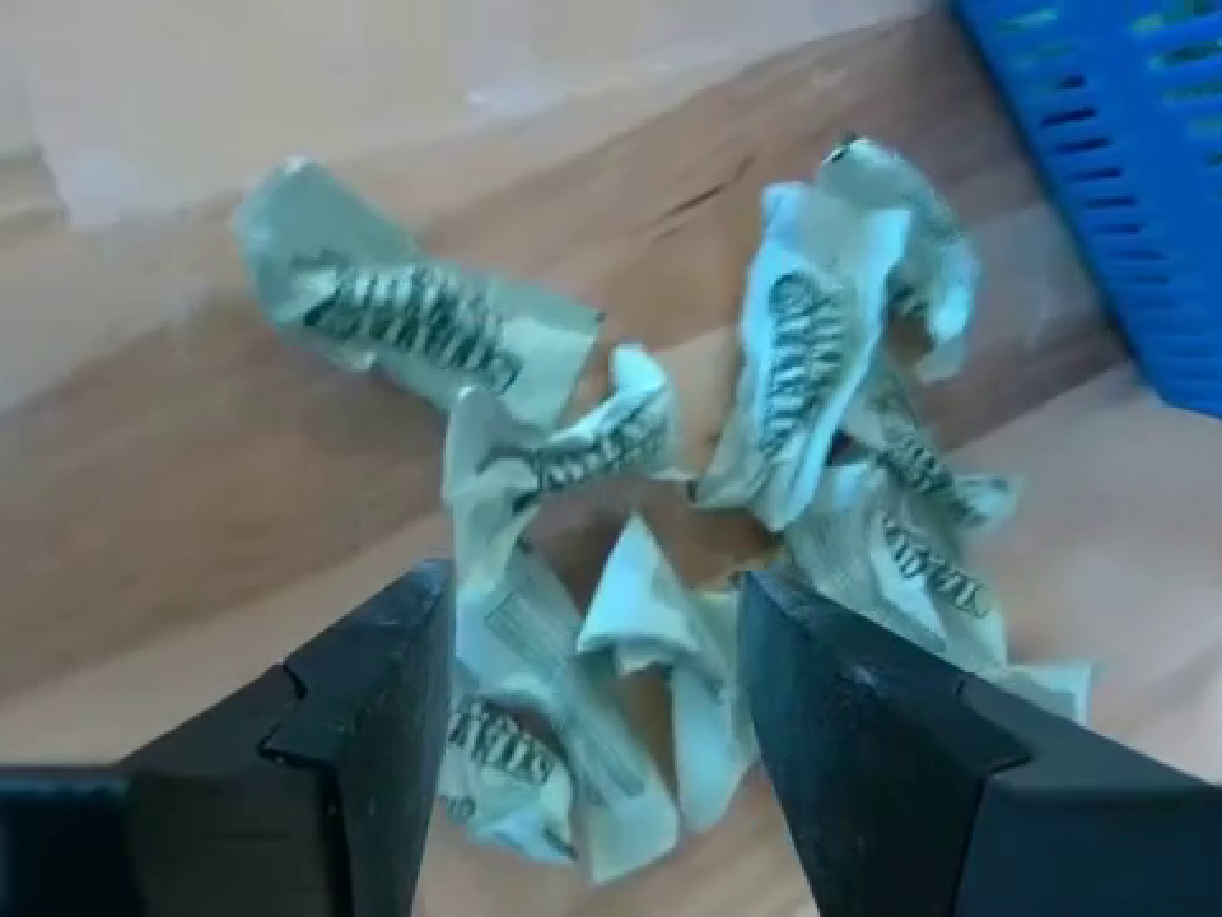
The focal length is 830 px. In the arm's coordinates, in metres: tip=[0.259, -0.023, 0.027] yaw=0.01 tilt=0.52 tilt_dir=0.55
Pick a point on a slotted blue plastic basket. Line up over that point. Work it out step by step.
Slotted blue plastic basket: pixel (1174, 92)
Spot straight below the gripper: (529, 573)
Error right in the picture ≈ 0.103 m
Error up in the picture ≈ 0.079 m
Picture right, in the arm's axes = (cos(yaw), sin(yaw)) = (cos(0.01), sin(0.01)) = (1.000, 0.010)
Picture up, in the arm's axes = (-sin(yaw), cos(yaw)) = (-0.010, 1.000)
Move = error right * picture right + error up * picture up = 0.103 * (1.000, 0.010) + 0.079 * (-0.010, 1.000) = (0.102, 0.080) m
Target = tip + move = (0.259, -0.023) + (0.102, 0.080) = (0.361, 0.057) m
Length of the move = sqrt(0.102^2 + 0.080^2) = 0.130 m
Lined up to begin with (within 0.02 m)? 0.130 >= 0.02, so no
